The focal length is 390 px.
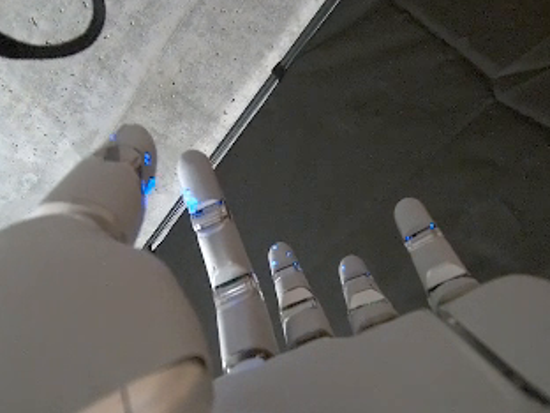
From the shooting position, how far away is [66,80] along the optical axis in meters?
0.75

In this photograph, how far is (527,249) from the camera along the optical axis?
46.8 cm

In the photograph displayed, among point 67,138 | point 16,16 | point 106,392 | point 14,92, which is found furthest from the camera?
point 67,138

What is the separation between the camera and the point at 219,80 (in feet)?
2.85

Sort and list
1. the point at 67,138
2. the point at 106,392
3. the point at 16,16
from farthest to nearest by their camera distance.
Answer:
the point at 67,138
the point at 16,16
the point at 106,392

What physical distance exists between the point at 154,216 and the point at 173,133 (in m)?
0.25

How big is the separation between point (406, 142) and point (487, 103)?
4.36 inches

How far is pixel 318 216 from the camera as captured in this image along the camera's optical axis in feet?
2.24

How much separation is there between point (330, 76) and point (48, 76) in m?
0.53

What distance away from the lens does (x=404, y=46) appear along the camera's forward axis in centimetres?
67.4

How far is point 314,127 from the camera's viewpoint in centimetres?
75.2

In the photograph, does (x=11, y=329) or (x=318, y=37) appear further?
(x=318, y=37)

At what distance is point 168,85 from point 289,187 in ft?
1.09

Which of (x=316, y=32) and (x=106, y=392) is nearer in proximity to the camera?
(x=106, y=392)

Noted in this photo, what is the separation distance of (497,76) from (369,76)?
7.94 inches

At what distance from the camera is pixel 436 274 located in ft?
0.48

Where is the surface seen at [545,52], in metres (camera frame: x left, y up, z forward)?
(-0.336, 0.174, 0.534)

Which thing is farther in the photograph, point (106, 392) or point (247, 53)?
point (247, 53)

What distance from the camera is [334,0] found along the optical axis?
811mm

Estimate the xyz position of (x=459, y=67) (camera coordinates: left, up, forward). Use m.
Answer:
(-0.262, 0.180, 0.603)

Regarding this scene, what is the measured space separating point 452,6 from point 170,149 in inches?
24.18

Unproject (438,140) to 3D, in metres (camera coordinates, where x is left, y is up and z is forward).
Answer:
(-0.230, 0.084, 0.586)

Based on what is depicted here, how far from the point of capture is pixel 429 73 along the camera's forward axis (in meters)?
0.63
